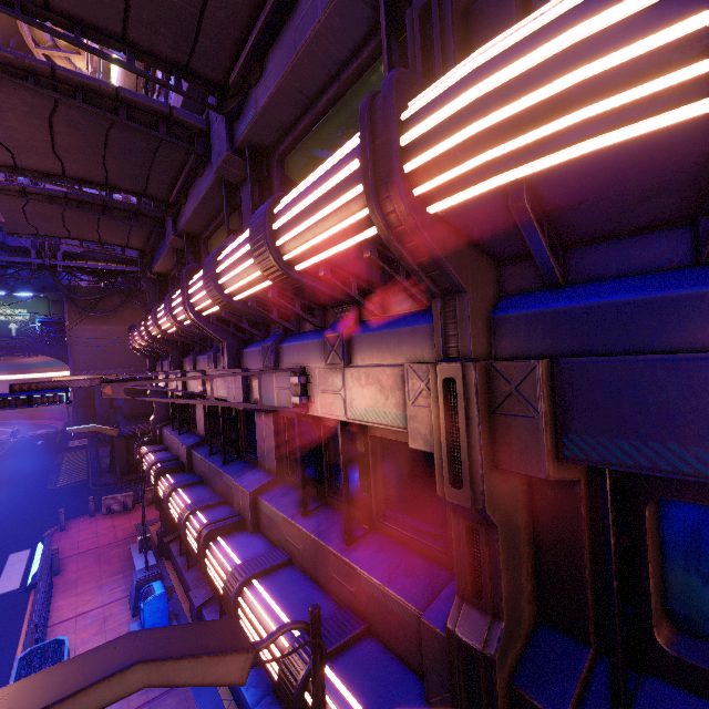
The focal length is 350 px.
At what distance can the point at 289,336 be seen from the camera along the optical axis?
17.7 ft

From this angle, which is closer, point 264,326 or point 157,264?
point 264,326

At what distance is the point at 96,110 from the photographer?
6.16 m

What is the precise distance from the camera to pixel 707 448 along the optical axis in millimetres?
1793

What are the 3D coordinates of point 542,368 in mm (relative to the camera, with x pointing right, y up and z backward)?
(1164, -86, -2197)

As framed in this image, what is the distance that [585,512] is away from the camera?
2.56 metres

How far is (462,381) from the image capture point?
96.7 inches

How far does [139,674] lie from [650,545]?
331cm

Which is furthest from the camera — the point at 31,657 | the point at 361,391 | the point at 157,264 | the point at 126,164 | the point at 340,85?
the point at 157,264

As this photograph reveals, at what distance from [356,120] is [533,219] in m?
3.83

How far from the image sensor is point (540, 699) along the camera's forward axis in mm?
2338

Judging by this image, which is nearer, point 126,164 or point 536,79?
point 536,79

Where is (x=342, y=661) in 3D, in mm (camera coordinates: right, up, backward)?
(-118, -3130, -3609)

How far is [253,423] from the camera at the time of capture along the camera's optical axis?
8352 millimetres

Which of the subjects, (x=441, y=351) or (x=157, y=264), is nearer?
(x=441, y=351)

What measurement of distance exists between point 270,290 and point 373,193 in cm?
221

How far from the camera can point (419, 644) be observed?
3.36 m

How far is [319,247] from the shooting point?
122 inches

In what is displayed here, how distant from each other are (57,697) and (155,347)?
12.6 metres

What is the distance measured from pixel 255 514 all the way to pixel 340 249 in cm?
545

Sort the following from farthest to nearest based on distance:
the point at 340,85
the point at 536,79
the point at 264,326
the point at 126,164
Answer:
the point at 126,164 > the point at 264,326 > the point at 340,85 > the point at 536,79

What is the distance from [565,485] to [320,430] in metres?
3.63

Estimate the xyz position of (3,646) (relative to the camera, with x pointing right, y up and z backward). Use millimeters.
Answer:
(-10493, -8736, -10609)
